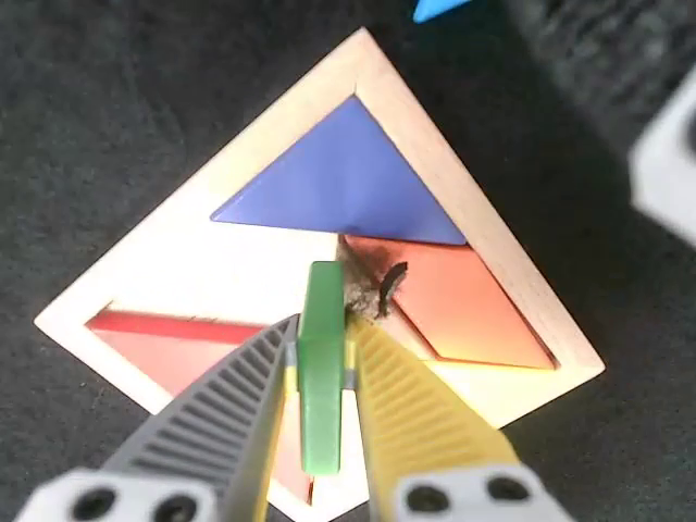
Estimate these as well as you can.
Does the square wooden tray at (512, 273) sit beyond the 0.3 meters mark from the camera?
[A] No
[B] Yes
A
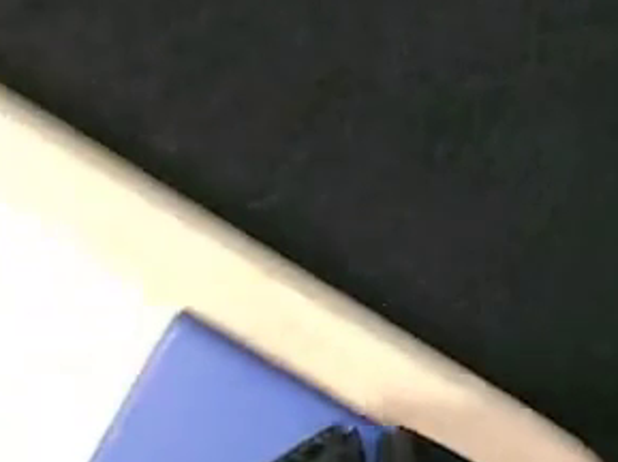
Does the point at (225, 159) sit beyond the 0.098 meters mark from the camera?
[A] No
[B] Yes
B
